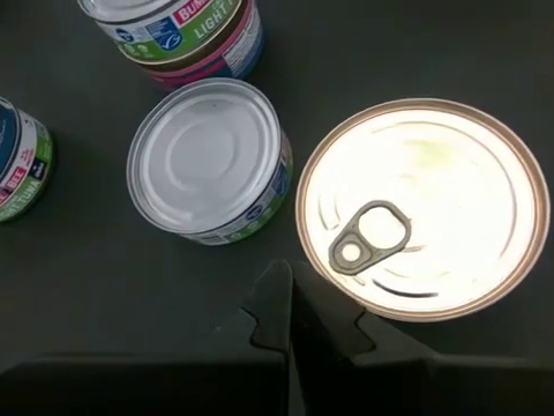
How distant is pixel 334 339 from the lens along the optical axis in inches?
2.57

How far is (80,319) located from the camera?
0.707ft

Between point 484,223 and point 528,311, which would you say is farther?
point 528,311

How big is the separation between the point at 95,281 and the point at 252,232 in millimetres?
106

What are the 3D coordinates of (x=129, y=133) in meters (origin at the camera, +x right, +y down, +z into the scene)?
(-0.100, -0.051, 0.249)

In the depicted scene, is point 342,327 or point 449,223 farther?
point 449,223

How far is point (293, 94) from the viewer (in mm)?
223

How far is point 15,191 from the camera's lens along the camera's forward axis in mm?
234

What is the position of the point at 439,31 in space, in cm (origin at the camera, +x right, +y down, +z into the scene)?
(8.8, -9.6, 21.0)

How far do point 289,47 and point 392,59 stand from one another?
0.063 m

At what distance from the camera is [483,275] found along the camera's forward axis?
128 millimetres

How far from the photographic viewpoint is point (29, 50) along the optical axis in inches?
12.27

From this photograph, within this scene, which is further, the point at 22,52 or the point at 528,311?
the point at 22,52

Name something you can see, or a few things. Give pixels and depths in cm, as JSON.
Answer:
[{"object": "pale-topped tin", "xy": [209, 156], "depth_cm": 18.3}, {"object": "gold-topped tin", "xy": [423, 208], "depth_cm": 14.1}]

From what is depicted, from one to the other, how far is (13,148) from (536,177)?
0.891 ft

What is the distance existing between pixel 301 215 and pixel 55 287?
0.575ft

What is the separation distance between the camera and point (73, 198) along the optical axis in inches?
9.68

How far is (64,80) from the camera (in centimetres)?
28.6
